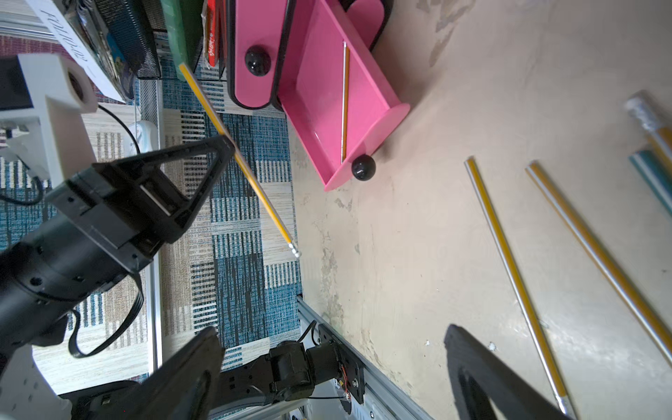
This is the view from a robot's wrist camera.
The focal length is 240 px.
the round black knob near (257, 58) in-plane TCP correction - Left: 9.1 cm, up: 11.1 cm
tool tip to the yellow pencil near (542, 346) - 17.4 cm
